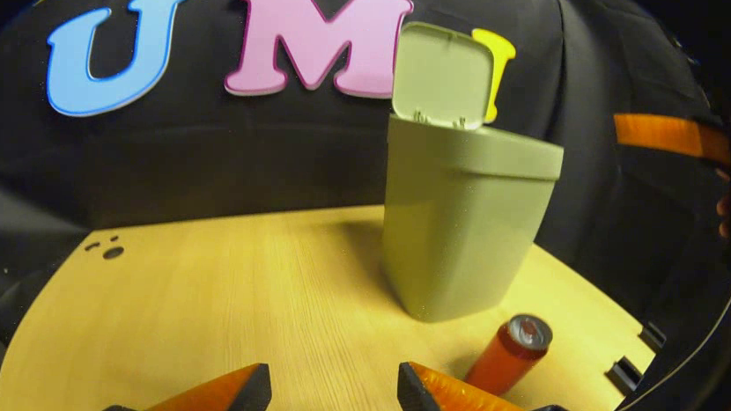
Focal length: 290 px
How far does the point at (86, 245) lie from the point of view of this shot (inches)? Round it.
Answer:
Approx. 16 inches.
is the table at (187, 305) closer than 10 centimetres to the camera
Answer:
No.
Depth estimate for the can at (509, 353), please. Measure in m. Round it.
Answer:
Approx. 0.20 metres.
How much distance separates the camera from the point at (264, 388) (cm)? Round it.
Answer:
Approx. 11 centimetres.
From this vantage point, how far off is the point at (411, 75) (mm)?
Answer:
Approx. 388 millimetres.
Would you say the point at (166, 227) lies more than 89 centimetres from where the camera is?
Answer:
No.
